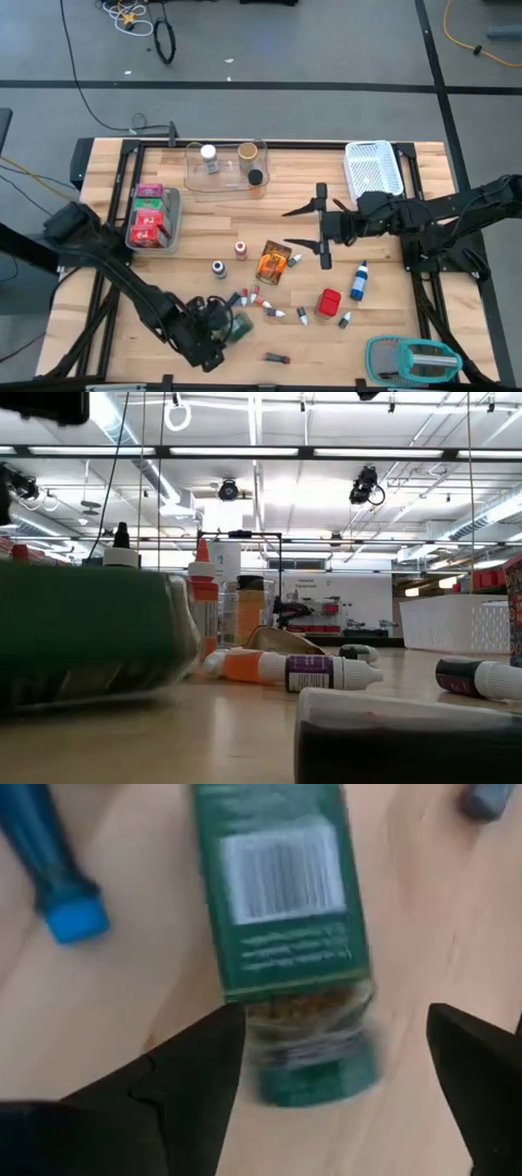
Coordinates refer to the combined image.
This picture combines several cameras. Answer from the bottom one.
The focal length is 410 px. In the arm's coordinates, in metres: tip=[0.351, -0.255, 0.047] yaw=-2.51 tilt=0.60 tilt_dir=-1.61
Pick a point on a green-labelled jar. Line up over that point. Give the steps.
Green-labelled jar: pixel (288, 912)
Where the gripper would land: (333, 1024)
Offset right in the picture ≈ -0.015 m
Offset up in the picture ≈ 0.028 m
Picture right, in the arm's axes = (cos(yaw), sin(yaw)) = (cos(-2.51), sin(-2.51)) = (-0.807, -0.590)
Picture up, in the arm's axes = (-sin(yaw), cos(yaw)) = (0.590, -0.807)
Move = offset right × picture right + offset up × picture up = -0.015 × (-0.807, -0.590) + 0.028 × (0.590, -0.807) = (0.029, -0.014) m
Target = tip + move = (0.351, -0.255) + (0.029, -0.014) = (0.380, -0.269) m
Length of the move = √(0.029² + (-0.014)²) = 0.032 m
Already lined up (within 0.02 m)? 0.032 ≥ 0.02, so no
